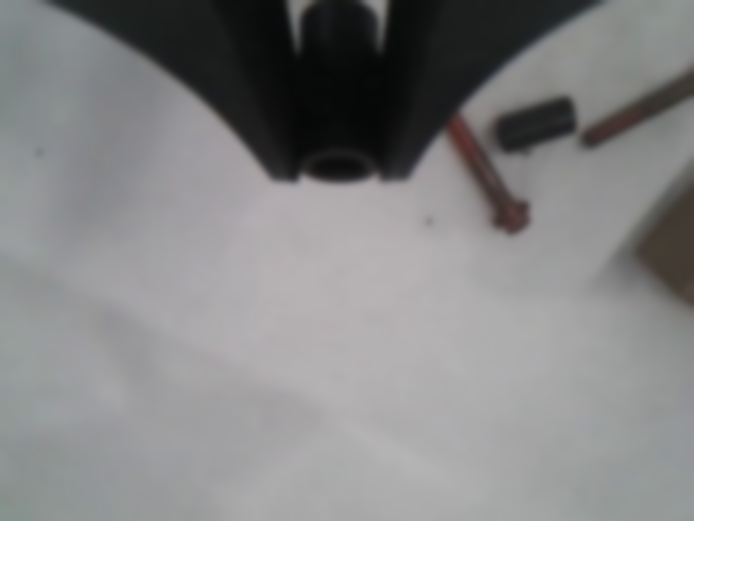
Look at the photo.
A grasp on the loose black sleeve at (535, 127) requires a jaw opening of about 17 millimeters.
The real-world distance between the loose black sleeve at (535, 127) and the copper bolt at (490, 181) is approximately 32 millimeters.
